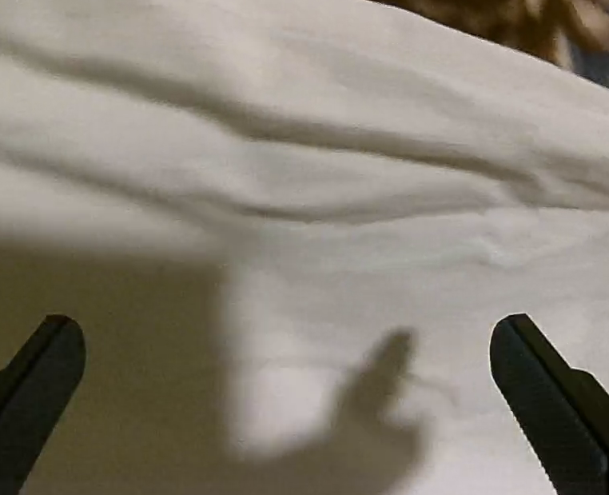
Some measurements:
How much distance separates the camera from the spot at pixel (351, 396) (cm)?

14.4 cm

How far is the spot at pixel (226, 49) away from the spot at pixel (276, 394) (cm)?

9.9 cm

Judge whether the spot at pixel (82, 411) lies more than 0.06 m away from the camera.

yes

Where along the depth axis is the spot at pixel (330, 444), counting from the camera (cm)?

14.6 cm

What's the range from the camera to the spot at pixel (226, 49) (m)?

0.124 m

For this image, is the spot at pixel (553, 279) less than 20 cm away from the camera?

yes

